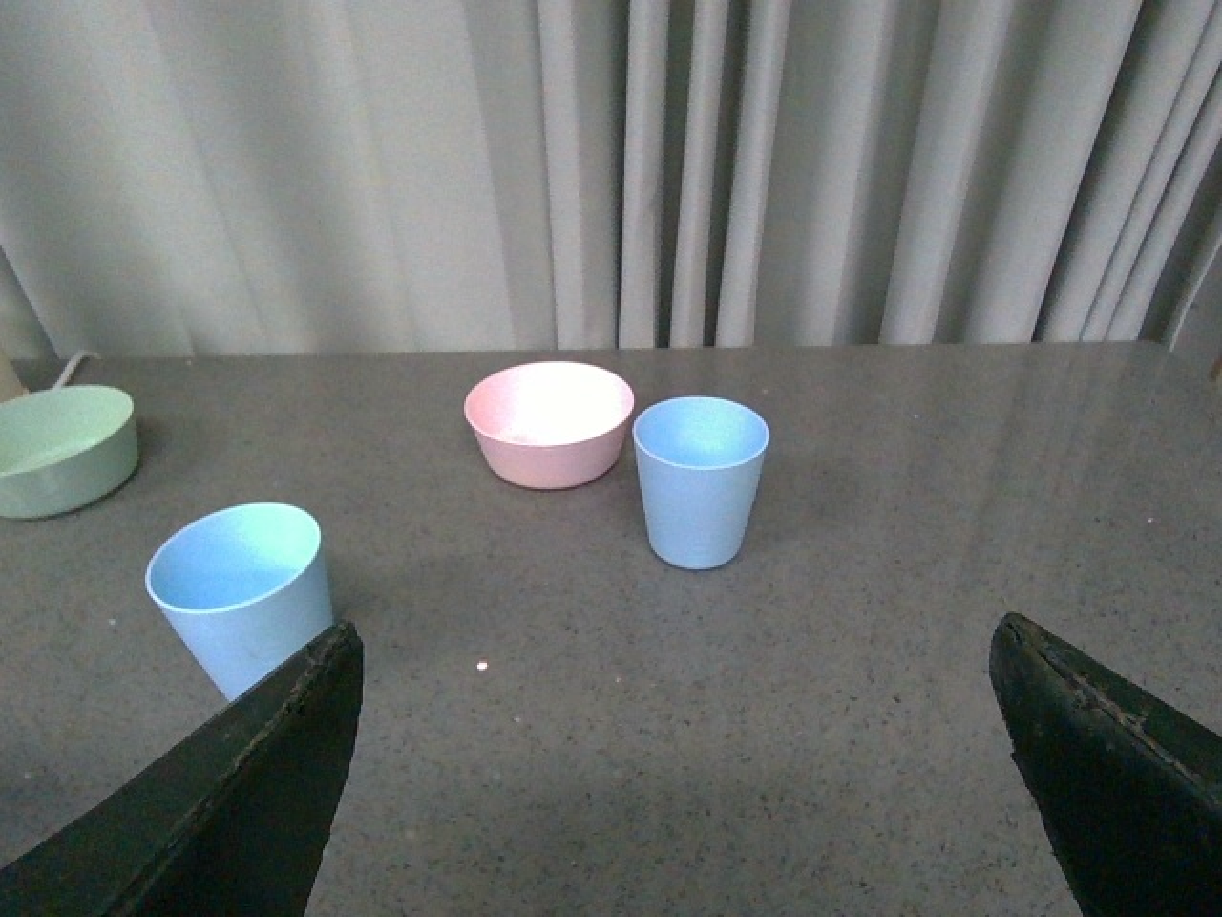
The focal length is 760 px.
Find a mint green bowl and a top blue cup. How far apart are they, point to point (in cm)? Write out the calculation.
Mint green bowl: pixel (90, 447), depth ≈ 50.9 cm
Top blue cup: pixel (701, 447), depth ≈ 46.8 cm
Gap across the image ≈ 40.7 cm
Depth gap = 50.9 - 46.8 = 4.1 cm
Total distance = √(gap across the image² + depth gap²) = √(40.7² + 4.1²) = 40.9 cm
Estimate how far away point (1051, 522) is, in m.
0.49
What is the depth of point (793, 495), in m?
0.52
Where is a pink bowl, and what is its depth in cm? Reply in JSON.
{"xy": [548, 421], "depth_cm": 59.5}
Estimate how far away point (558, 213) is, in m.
0.65
